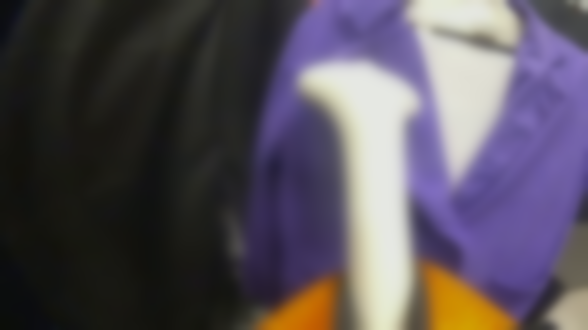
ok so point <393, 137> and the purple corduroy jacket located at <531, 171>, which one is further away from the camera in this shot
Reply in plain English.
Comparing how far point <393, 137> and the purple corduroy jacket located at <531, 171> are from the camera, the farther is the purple corduroy jacket located at <531, 171>.
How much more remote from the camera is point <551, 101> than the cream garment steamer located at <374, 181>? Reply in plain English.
Subtracting the depth of the cream garment steamer located at <374, 181> from that of point <551, 101> gives 8.9 centimetres.
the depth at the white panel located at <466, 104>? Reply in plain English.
The white panel located at <466, 104> sits 25.5 centimetres from the camera.
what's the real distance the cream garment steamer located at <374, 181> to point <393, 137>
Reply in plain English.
From the cream garment steamer located at <374, 181> to point <393, 137> it is 3.0 centimetres.
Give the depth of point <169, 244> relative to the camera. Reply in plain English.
The range from the camera to point <169, 244> is 100.3 centimetres.
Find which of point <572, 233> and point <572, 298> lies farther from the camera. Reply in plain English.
Measured from the camera, the farther of point <572, 233> and point <572, 298> is point <572, 233>.
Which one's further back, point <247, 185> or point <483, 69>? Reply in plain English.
Given point <247, 185> and point <483, 69>, the farther one from the lens is point <247, 185>.
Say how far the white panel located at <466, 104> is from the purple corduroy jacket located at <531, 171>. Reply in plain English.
The distance from the white panel located at <466, 104> to the purple corduroy jacket located at <531, 171> is 12.3 centimetres.
